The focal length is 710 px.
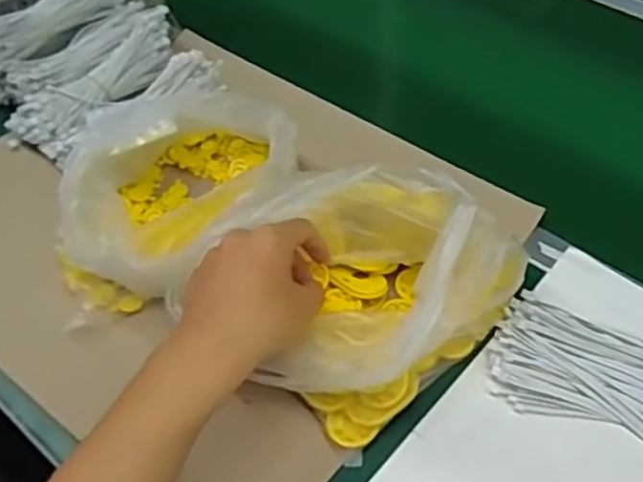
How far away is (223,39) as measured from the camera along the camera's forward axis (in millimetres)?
1742

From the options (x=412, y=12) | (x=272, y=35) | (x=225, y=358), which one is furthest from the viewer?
(x=272, y=35)

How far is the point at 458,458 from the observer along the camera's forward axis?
1.629ft

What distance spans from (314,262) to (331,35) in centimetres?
125.7

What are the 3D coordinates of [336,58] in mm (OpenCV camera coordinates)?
(41, -453, 1744)

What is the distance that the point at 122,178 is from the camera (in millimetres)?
629

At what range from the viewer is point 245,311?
1.501ft

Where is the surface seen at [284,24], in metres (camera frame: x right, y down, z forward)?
(-0.087, -0.533, 1.738)

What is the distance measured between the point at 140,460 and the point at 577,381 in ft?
0.972

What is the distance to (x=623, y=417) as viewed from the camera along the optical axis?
493 millimetres

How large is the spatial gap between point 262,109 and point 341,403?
0.272 meters

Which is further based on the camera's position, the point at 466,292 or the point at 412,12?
the point at 412,12

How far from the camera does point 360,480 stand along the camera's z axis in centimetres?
49.4

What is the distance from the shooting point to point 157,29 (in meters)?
0.775

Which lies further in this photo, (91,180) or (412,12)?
(412,12)

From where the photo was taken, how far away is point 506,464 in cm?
49.1

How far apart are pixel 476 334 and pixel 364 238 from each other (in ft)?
0.386

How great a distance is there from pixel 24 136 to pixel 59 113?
3.8 cm

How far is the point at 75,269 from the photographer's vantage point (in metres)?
0.598

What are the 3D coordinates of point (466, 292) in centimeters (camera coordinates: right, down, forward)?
(10.2, 3.5, 49.1)

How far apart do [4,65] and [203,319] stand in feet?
1.395

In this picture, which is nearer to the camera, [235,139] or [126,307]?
[126,307]

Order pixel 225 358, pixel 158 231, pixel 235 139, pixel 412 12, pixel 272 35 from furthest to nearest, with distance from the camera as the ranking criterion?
pixel 272 35 > pixel 412 12 > pixel 235 139 > pixel 158 231 > pixel 225 358
